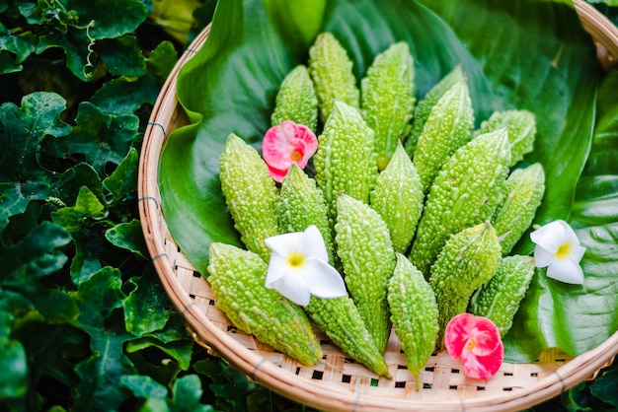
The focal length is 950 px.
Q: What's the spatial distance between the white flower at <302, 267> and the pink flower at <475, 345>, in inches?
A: 5.5in
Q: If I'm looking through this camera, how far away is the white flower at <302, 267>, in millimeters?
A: 694mm
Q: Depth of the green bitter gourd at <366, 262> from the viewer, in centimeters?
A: 71.2cm
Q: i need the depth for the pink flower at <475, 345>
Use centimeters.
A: 70.4cm
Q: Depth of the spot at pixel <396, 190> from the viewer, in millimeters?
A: 732mm
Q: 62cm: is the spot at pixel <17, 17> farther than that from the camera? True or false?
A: true
